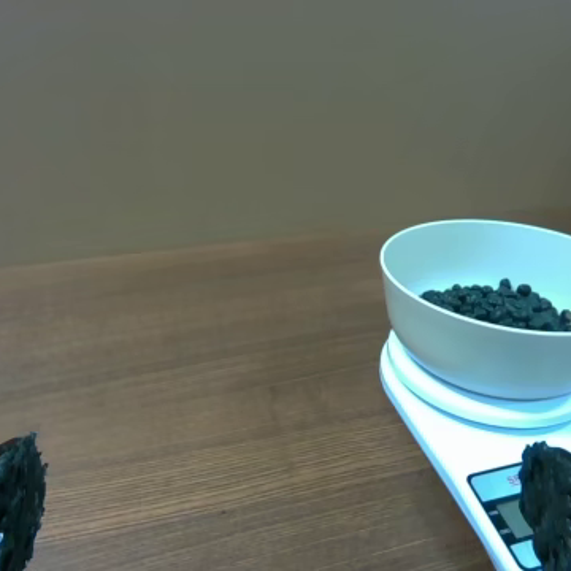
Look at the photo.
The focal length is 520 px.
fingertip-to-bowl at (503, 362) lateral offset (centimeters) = right 12
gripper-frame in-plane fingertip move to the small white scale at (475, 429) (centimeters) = right 11; down 14
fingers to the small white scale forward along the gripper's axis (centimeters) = 17
